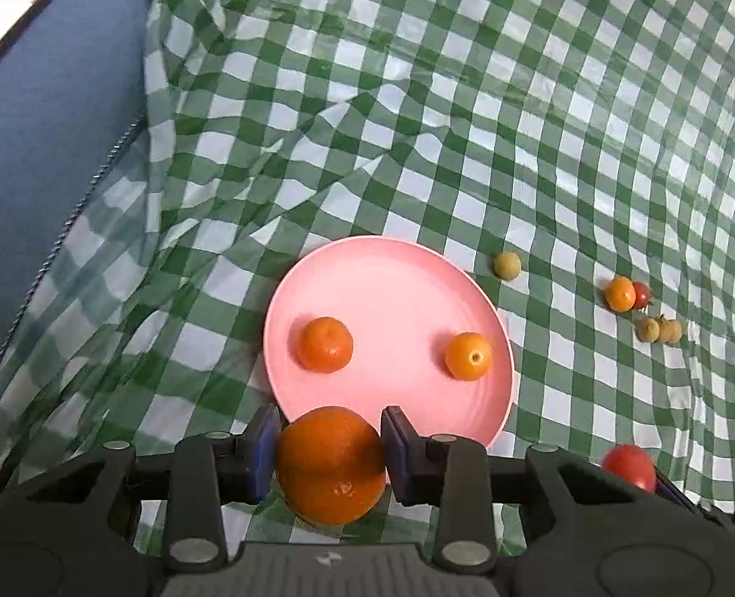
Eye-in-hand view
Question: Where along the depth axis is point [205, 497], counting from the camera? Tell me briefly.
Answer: The range from the camera to point [205, 497] is 7.1 centimeters.

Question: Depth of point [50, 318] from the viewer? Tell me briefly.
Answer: From the lens, point [50, 318] is about 25.0 centimeters away.

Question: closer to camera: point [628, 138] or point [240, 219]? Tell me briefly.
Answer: Looking at point [628, 138] and point [240, 219], what sits nearer the lens is point [240, 219].

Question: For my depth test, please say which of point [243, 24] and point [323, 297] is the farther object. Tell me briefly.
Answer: Seen from the camera, of point [243, 24] and point [323, 297] the further one is point [243, 24].

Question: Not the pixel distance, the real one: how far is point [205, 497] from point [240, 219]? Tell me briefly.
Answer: distance from point [205, 497] to point [240, 219] is roughly 31.9 centimeters

